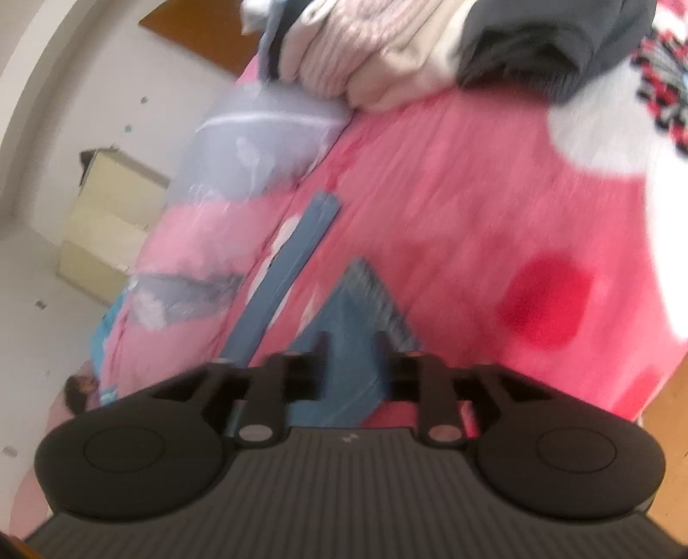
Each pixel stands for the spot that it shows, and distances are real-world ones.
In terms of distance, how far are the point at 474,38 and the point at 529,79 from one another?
7.7 cm

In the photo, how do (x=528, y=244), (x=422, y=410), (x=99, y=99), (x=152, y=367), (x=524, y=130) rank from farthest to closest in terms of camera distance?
(x=99, y=99)
(x=152, y=367)
(x=524, y=130)
(x=528, y=244)
(x=422, y=410)

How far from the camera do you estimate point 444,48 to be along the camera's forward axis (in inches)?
10.83

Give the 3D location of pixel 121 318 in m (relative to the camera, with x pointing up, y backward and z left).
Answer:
(-0.146, -0.703, 0.619)

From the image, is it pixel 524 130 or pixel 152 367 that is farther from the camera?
pixel 152 367

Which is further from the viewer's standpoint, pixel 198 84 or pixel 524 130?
pixel 198 84

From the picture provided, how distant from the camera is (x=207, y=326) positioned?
2.128 feet

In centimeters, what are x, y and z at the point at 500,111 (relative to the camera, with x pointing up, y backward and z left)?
(12.1, -21.1, -11.8)

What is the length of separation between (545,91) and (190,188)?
59.6cm

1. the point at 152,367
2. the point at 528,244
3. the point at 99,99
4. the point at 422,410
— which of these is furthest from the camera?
the point at 99,99

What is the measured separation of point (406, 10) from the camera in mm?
248

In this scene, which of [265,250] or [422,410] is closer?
[422,410]

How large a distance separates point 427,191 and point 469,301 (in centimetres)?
12.0

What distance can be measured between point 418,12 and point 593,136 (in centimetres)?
23.9

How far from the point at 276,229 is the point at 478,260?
1.751 feet

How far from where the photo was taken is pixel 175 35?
164.7cm

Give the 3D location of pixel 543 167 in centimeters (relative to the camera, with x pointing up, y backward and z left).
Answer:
(5.6, -15.3, -11.1)

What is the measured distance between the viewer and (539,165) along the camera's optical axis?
0.157m

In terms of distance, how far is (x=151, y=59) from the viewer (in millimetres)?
1859

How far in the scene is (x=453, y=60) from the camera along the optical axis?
0.277 m

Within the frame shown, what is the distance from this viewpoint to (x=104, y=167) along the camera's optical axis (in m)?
1.715

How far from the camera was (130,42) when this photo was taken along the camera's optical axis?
171.0 centimetres

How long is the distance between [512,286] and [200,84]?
2.779m
